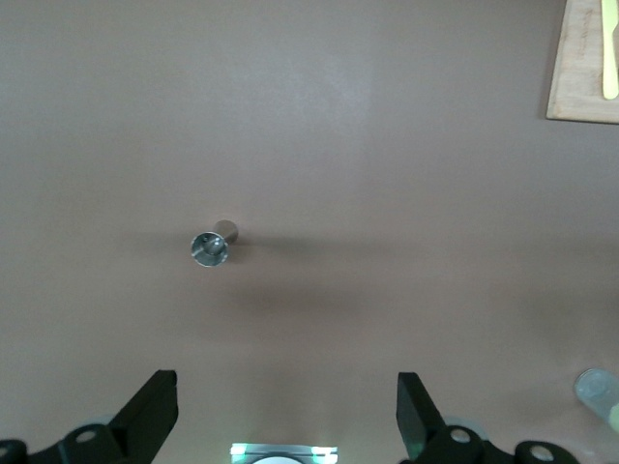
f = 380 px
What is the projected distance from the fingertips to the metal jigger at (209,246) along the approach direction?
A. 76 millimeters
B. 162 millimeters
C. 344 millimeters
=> C
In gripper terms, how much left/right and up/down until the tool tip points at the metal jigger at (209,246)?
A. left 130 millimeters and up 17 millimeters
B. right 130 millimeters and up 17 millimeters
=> A
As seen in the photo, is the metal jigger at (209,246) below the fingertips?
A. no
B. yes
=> A
